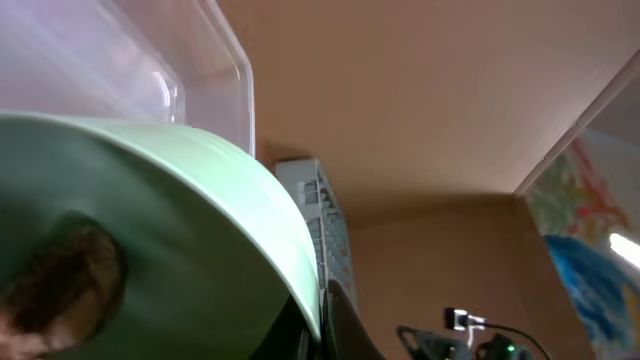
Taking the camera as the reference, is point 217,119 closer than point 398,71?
Yes

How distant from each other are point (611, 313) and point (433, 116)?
2835 millimetres

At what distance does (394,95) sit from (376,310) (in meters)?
0.844

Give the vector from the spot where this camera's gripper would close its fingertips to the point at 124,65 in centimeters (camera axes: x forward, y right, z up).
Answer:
(22.1, -19.2, 14.8)

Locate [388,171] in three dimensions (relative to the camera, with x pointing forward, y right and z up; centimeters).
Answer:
(91.2, 19.1, 2.8)

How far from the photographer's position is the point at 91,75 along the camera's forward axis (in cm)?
27.5

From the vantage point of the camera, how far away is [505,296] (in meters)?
1.114

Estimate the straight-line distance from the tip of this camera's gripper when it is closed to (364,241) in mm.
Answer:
1232

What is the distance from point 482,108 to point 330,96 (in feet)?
1.109

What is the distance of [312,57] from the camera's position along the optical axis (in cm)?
54.6

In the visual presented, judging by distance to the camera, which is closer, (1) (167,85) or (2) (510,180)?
(1) (167,85)

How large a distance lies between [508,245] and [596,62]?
750mm

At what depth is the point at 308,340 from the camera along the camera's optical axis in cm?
6.7

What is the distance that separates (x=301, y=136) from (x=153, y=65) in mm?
406

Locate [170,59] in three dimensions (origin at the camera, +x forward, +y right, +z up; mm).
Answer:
(372, -173, 141)

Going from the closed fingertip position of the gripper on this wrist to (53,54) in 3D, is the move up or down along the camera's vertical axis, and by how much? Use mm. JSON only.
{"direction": "up", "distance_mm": 130}

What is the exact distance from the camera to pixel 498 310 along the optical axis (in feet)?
3.619

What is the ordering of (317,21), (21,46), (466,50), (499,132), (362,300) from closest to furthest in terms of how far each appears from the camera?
(21,46)
(317,21)
(466,50)
(499,132)
(362,300)

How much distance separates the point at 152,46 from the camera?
0.352m

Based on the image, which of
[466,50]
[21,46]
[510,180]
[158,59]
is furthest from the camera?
[510,180]

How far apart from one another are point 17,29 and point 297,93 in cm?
43.5

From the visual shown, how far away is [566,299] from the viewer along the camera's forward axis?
1074 millimetres

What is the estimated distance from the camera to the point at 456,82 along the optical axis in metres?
0.624

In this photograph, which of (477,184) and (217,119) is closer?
(217,119)

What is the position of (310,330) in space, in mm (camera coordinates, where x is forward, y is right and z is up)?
(68, -2, -32)

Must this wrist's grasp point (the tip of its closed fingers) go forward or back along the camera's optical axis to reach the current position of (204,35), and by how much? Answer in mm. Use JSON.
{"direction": "forward", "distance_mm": 251}

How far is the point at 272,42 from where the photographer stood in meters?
0.513
